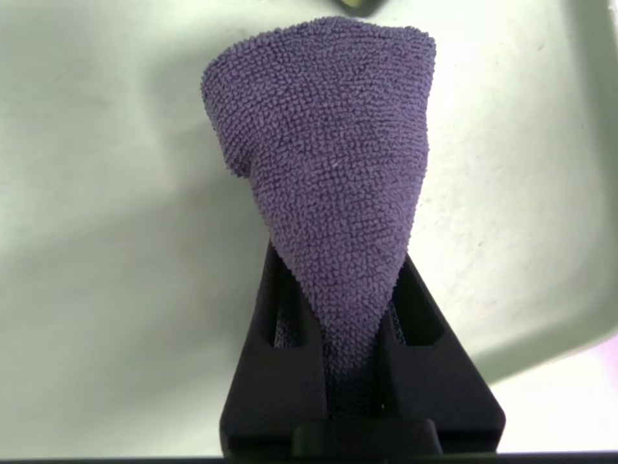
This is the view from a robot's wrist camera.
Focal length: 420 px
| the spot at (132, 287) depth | 140 mm |
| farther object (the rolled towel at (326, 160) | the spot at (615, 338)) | the spot at (615, 338) |
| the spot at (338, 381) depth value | 87 mm |
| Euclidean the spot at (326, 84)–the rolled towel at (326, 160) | 17 mm |
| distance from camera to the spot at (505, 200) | 155 mm |
